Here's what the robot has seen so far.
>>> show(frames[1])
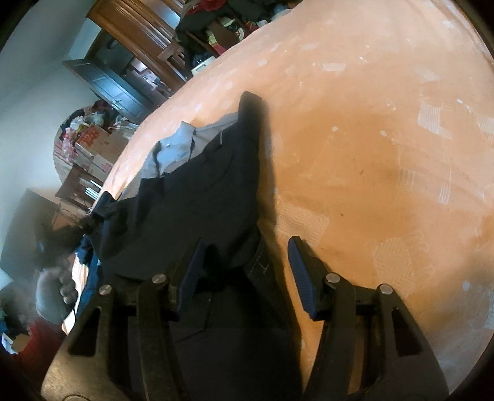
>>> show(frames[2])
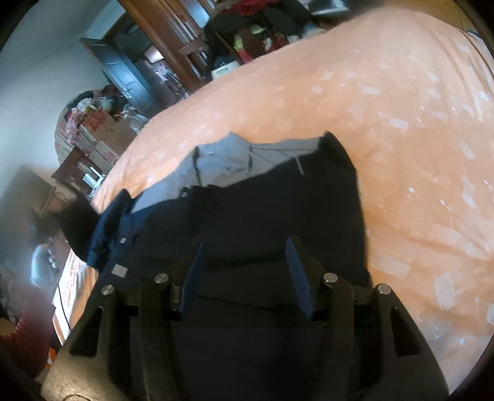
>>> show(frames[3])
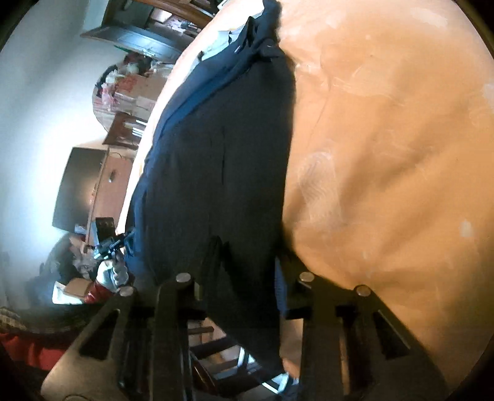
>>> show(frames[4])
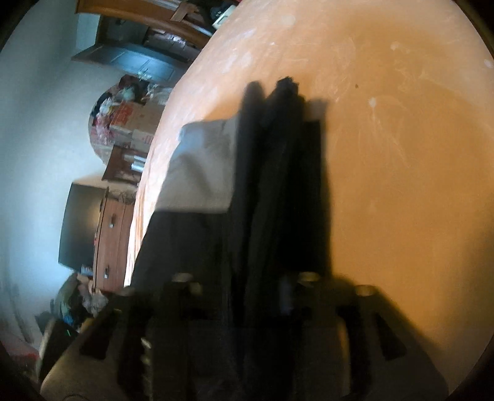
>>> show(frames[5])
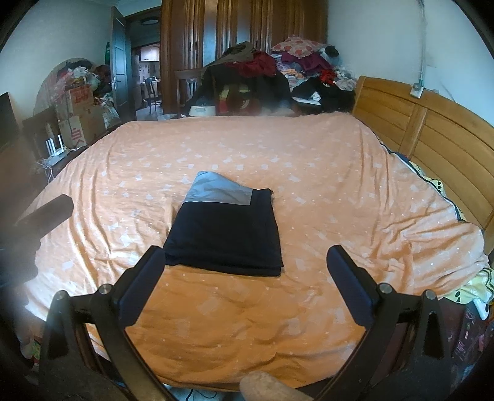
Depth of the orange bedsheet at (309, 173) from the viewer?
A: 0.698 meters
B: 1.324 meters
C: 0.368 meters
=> A
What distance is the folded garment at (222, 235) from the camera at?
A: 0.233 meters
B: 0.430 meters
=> B
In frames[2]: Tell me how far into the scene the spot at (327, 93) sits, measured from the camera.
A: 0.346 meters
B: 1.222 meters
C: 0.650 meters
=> A
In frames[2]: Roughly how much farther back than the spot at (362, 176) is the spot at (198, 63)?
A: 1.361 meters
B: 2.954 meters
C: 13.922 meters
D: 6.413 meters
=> A
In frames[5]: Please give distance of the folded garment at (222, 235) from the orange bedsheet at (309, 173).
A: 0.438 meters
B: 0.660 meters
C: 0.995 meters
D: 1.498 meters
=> A
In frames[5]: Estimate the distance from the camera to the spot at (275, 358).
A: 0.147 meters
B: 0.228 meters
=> B
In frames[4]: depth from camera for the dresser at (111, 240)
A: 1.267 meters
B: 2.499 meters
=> A
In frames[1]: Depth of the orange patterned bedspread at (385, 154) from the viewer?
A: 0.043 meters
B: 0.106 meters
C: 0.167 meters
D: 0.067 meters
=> B
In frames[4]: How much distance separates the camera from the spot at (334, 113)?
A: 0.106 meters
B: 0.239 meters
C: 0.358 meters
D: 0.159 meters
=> A
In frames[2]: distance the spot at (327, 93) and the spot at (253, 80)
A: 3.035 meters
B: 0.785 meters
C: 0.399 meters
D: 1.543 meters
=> C
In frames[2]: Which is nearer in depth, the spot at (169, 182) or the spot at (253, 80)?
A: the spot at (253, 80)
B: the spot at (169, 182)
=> B
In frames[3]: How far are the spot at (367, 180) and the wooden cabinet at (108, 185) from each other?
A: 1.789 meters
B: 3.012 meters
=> A
